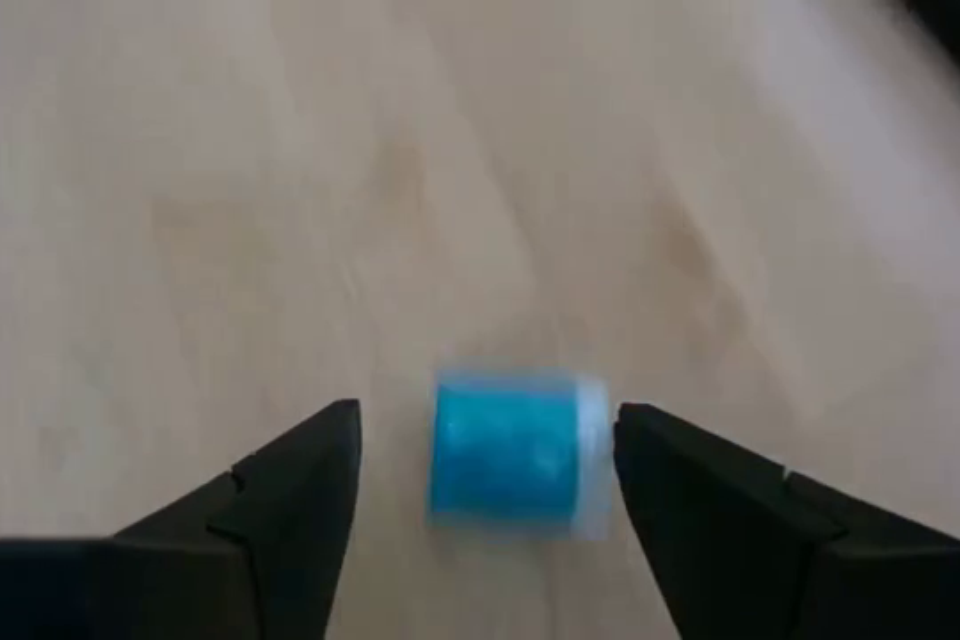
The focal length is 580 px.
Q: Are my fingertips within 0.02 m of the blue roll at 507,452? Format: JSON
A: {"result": true}
